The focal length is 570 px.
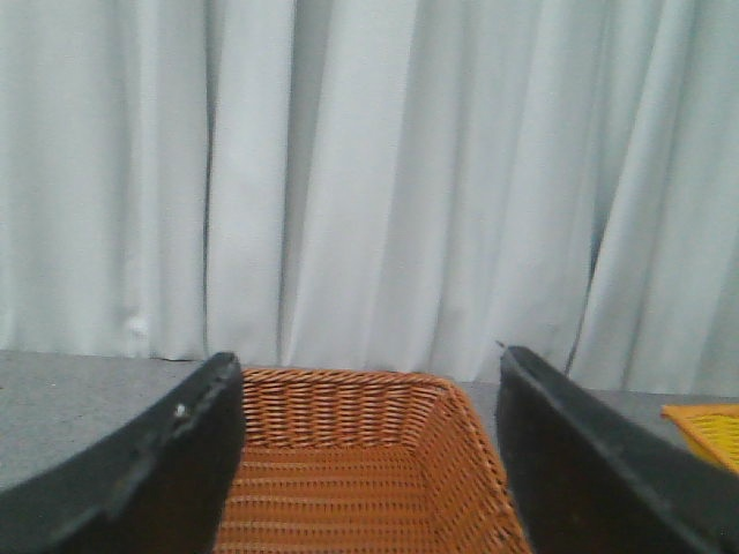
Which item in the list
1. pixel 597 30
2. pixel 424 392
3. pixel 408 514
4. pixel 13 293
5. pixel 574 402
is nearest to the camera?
pixel 574 402

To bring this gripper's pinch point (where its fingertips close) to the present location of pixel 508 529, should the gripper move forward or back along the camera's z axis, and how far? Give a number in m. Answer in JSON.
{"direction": "forward", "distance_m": 0.238}

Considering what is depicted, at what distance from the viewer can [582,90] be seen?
59.0 centimetres

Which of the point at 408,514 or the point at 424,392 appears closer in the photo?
the point at 408,514

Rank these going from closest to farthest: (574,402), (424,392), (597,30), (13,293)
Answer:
(574,402) → (424,392) → (597,30) → (13,293)

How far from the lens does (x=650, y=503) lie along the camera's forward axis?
0.202 feet

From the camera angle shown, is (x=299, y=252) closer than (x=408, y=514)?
No

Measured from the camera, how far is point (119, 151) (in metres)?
0.593

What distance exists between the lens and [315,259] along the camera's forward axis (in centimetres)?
62.9

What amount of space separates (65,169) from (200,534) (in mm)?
595

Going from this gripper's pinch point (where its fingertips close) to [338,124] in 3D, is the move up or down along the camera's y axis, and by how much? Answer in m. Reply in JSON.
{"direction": "up", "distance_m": 0.168}

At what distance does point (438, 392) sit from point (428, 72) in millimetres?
324

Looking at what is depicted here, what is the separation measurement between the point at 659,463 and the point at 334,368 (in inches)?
24.41

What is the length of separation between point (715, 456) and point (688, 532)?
1.625ft

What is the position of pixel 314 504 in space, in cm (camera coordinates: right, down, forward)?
(-4.2, 18.7, 42.8)

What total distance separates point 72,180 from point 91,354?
0.199 metres

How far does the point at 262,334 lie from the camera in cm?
65.2

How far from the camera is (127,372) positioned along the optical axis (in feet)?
2.047

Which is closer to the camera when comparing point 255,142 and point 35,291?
point 255,142

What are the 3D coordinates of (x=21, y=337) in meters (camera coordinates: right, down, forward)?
(-0.390, 0.094, 0.643)

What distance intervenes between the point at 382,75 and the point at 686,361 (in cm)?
50.1

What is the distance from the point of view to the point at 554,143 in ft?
1.945

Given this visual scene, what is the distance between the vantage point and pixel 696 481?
0.068 metres

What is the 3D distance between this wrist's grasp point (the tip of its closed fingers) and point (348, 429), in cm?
41.3

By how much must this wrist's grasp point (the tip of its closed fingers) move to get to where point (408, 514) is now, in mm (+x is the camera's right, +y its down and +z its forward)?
(29, 162, 312)

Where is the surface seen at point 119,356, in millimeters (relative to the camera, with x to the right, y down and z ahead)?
(-287, 117, 655)

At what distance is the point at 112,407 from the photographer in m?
0.554
